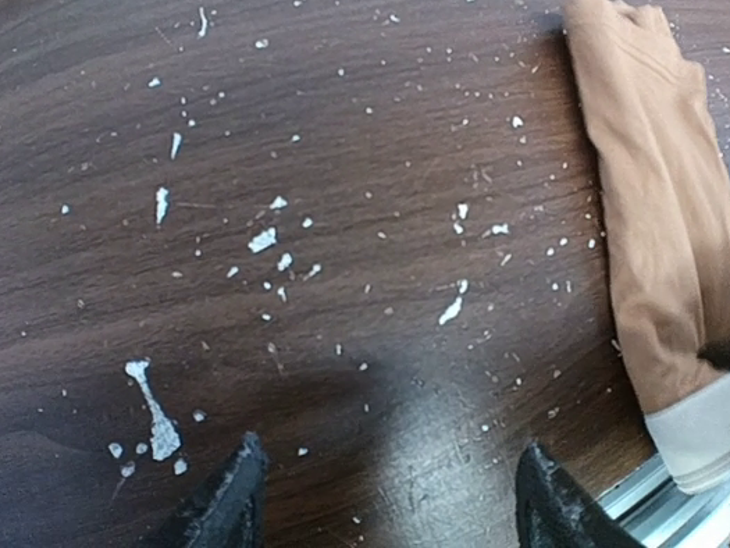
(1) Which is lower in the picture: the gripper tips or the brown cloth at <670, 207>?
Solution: The gripper tips.
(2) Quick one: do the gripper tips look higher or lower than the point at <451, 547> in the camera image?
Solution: Higher.
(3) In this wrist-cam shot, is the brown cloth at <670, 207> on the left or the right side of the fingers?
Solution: Right.
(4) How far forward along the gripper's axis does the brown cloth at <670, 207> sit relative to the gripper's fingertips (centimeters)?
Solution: 10.3 cm.
